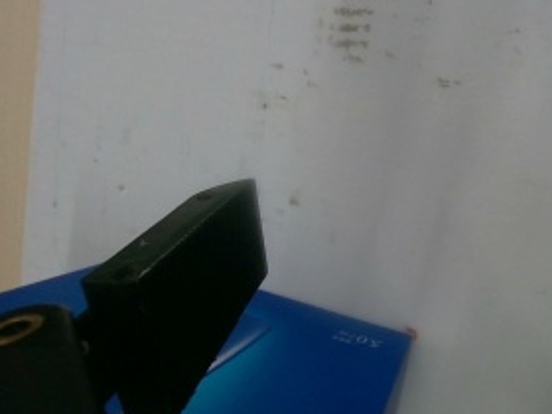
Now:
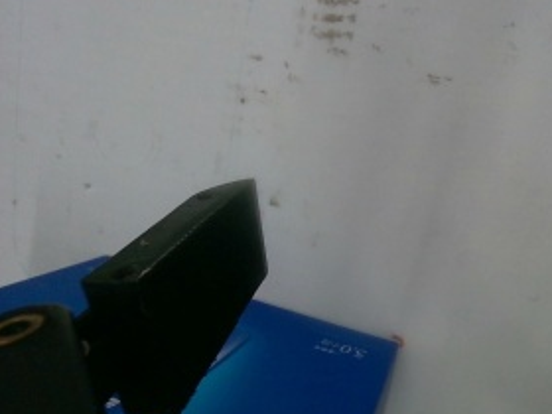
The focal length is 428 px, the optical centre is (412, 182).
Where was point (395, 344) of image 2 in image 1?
[408, 336]
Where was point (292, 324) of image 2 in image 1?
[311, 317]
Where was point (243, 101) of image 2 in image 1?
[265, 107]
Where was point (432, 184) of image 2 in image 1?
[443, 182]
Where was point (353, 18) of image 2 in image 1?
[368, 28]
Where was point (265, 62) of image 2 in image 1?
[285, 70]
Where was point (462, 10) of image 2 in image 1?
[469, 19]
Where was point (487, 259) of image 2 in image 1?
[496, 254]
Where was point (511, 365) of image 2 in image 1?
[521, 357]
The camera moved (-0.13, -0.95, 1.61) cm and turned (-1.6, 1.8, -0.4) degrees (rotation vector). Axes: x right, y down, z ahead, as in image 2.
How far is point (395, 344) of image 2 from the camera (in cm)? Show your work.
Same point in image 1: (408, 336)
Lens distortion: small
With the camera's turn undone = (408, 336) rotated by (1.6, -1.8, 0.4) degrees = (394, 323)
Disparity in y = 323 - 344 = -21 px
Pixels from centre = 323 - 182 = 141 px
Depth = (focal length × move down - pixels from centre × move ahead) / disparity = (428 × (-0.95) - 141 × 1.61) / (-21) = (-406.6 - 227.01) / (-21) = -633.61 / (-21) = 30.2 cm
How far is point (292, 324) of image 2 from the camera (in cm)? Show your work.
Same point in image 1: (311, 317)
Lens distortion: small
With the camera's turn undone = (311, 317) rotated by (1.6, -1.8, 0.4) degrees = (297, 304)
Disparity in y = 304 - 324 = -20 px
Pixels from centre = 304 - 182 = 122 px
Depth = (focal length × move down - pixels from centre × move ahead) / disparity = (428 × (-0.95) - 122 × 1.61) / (-20) = (-406.6 - 196.42) / (-20) = -603.02 / (-20) = 30.2 cm
